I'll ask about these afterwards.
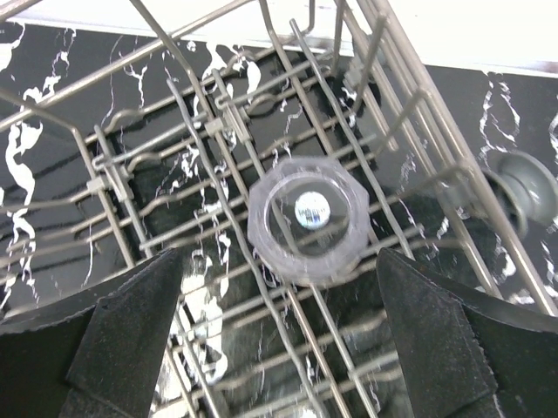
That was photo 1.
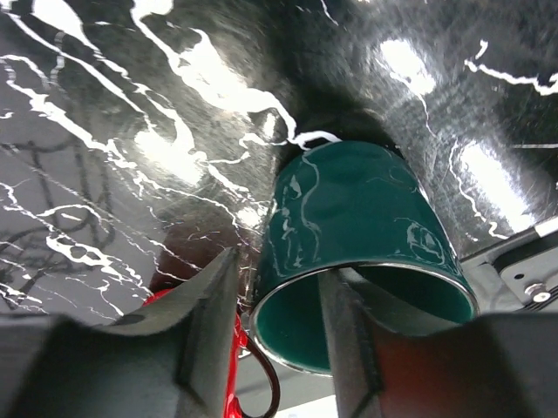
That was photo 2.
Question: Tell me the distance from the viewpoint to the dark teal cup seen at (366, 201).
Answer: Estimated at 13.3 cm.

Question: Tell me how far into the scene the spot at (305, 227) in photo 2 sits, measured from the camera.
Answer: Depth: 13.1 cm.

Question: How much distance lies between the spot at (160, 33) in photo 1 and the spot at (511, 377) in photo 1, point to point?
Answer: Estimated: 19.8 cm.

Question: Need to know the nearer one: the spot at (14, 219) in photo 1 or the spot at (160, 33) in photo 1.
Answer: The spot at (160, 33) in photo 1, it seems.

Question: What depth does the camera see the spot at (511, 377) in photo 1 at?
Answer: About 6.3 cm from the camera.

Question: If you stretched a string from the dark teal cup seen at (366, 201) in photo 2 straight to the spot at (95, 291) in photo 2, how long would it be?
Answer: It's about 24.3 cm.

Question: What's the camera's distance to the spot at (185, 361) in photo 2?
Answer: Maybe 6.3 cm.

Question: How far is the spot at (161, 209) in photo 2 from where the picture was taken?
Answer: That's 21.2 cm.

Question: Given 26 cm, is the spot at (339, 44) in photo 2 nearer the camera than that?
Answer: yep

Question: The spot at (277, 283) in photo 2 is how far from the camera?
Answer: Close to 12.1 cm.

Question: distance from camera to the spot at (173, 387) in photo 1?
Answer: The spot at (173, 387) in photo 1 sits about 21.0 cm away.

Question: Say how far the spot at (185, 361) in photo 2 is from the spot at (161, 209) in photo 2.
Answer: About 16.3 cm, straight-line.

